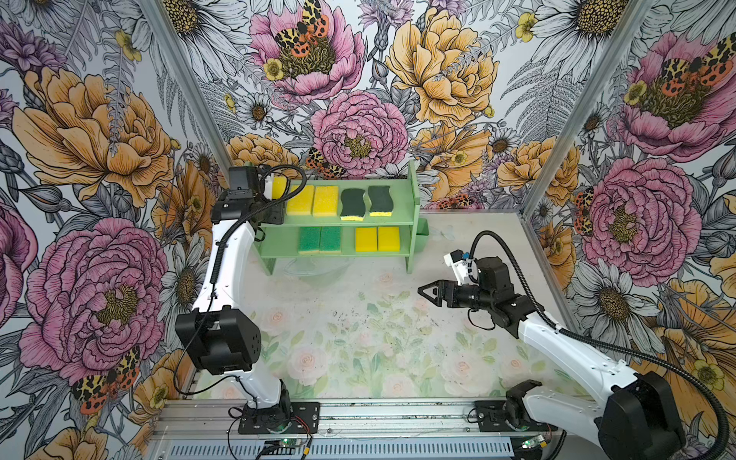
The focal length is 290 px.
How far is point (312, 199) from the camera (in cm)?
87.1
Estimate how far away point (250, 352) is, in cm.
47.3
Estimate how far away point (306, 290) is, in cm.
100.4
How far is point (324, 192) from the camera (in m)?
0.885
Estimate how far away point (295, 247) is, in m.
0.956
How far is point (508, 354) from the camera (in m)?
0.860
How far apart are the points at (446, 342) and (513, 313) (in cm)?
35.2
